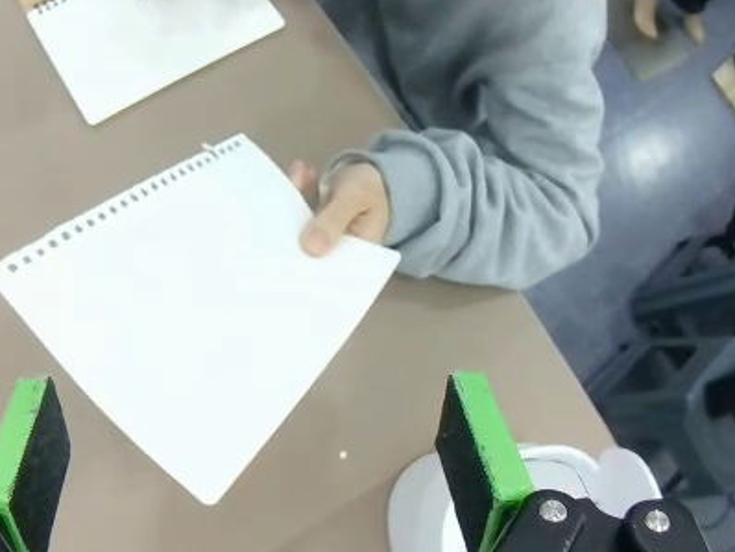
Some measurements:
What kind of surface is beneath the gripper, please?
A brownish tabletop
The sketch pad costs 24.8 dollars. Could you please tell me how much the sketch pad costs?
24.8 dollars
Depth to the notebook seen at <141, 24>, please. Answer in centimeters. Leave out the unit.
57.2
Please determine how far apart the notebook seen at <141, 24> and the point at <6, 240> are. Answer in centimeters. Leave out the unit.
23.7
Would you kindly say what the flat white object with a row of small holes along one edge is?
It is a sheet of paper torn from a spiral-bound pad.
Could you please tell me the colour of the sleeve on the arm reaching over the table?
Grey
